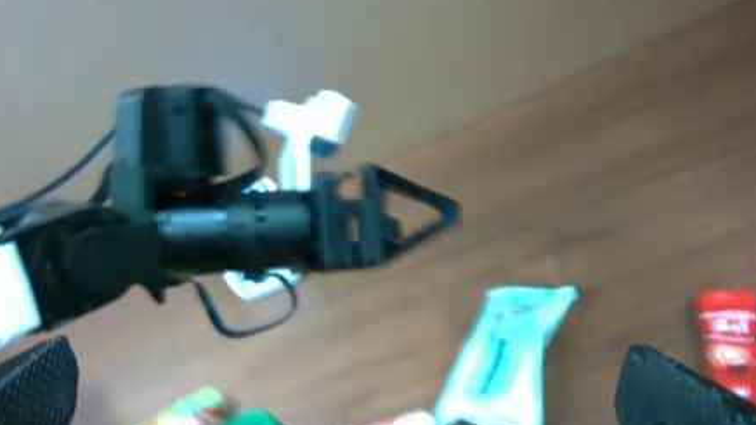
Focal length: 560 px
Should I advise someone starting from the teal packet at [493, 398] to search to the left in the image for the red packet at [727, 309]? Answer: no
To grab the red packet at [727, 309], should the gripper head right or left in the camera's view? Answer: right
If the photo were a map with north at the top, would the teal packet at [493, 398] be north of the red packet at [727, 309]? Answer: no
